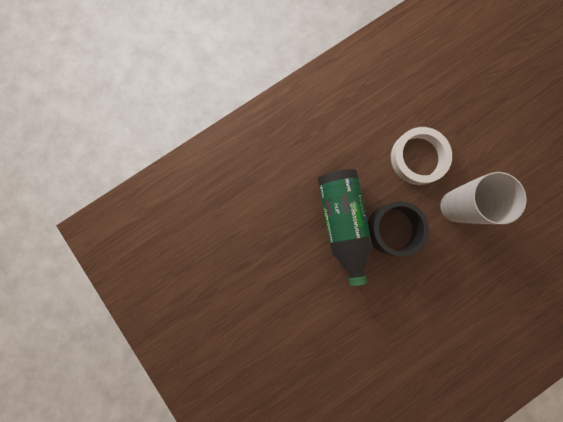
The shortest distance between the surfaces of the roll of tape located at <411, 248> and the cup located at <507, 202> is 0.05 m.
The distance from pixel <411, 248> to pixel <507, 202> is 0.16 m.
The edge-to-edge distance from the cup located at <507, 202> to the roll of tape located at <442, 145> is 0.03 m.
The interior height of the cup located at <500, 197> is 0.11 m.
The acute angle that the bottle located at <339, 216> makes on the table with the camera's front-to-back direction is 13°.
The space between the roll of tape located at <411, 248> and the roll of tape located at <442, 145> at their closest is 0.05 m.
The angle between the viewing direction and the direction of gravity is 5°.
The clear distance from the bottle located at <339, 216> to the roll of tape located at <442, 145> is 0.08 m.
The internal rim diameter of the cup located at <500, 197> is 0.07 m.
